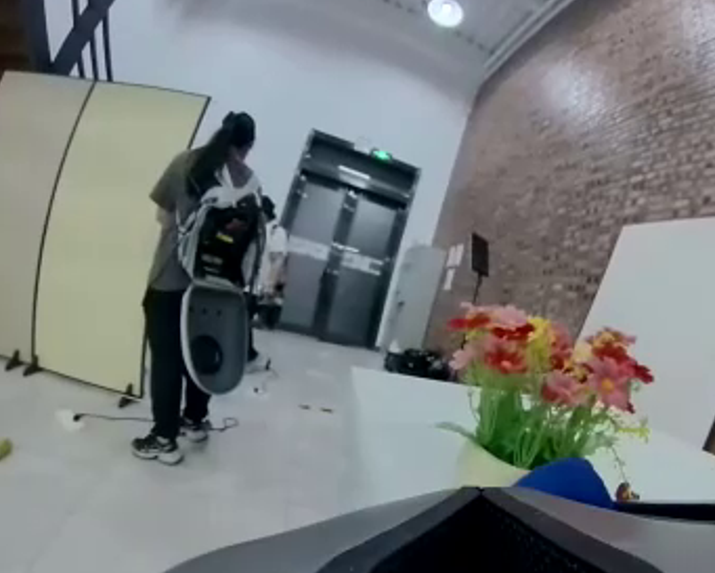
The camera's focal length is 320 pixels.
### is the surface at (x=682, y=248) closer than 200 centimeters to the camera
yes

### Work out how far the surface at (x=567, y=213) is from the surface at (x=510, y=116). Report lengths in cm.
239.7 centimeters

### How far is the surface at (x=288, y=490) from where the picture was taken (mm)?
1393 millimeters

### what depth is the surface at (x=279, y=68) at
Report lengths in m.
5.082 meters

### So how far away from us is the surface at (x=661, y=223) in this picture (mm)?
1222 millimeters

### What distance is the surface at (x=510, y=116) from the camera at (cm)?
379.7 centimeters

